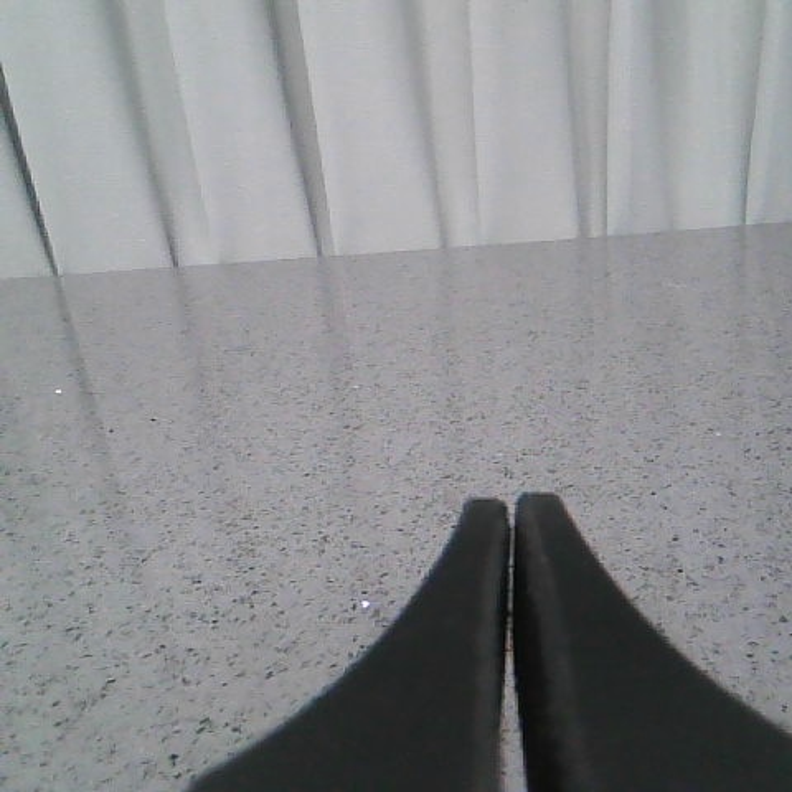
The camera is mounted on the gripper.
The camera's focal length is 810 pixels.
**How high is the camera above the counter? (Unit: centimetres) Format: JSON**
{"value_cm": 19}

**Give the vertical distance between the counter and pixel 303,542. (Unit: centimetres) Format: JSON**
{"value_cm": 0}

